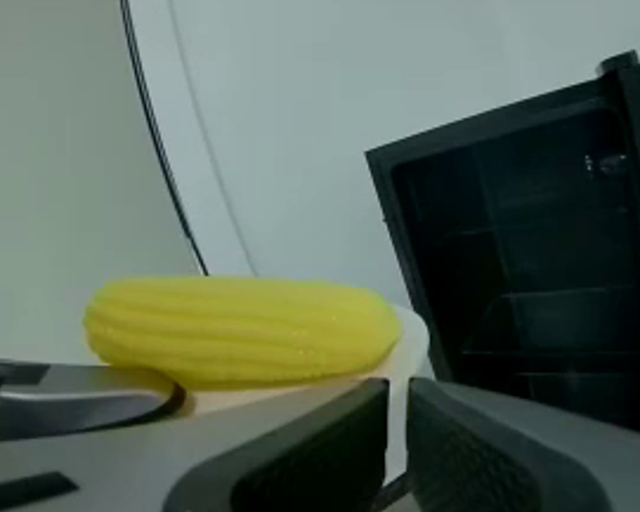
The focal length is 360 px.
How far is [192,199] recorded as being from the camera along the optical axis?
2.814 ft

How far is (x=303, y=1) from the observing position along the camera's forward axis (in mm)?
852

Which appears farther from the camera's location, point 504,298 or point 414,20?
point 414,20

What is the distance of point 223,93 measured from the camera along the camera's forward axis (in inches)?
33.02

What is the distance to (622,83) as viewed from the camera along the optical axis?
0.793 feet

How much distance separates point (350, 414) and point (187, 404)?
0.301 ft

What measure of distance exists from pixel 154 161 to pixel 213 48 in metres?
0.37

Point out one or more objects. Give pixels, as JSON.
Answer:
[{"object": "fridge", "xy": [539, 260]}, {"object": "corn", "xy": [242, 331]}]

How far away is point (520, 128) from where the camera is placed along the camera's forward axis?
0.36 meters

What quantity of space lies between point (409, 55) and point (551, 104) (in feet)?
2.45

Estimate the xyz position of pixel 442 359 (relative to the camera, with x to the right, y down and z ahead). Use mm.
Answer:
(202, 181, 577)

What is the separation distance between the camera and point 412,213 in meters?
0.55

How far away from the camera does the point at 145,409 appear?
5.56 inches

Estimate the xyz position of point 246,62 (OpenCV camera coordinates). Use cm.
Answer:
(-20.3, -48.1, 84.0)

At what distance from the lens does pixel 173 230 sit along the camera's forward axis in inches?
41.45

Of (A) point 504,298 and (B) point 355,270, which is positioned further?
(B) point 355,270

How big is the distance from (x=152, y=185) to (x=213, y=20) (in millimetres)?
488
